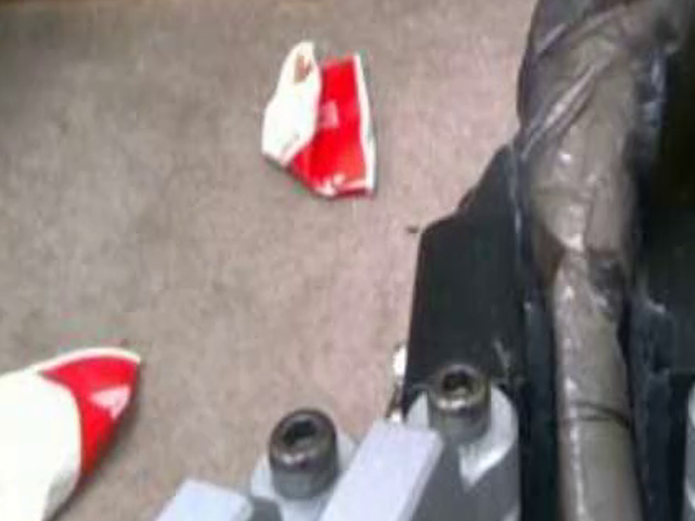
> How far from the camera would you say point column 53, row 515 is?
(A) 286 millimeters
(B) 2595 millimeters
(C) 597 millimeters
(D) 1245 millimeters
(C)
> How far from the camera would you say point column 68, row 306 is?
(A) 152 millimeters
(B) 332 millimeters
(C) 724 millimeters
(C)
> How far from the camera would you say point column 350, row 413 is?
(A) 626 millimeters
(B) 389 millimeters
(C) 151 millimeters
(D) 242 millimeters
(A)
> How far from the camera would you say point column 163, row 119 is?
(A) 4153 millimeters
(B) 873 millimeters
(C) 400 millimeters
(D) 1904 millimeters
(B)
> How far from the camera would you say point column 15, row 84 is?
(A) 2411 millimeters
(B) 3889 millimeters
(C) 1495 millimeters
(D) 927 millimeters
(D)
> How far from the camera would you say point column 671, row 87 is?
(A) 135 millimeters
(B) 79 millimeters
(A)
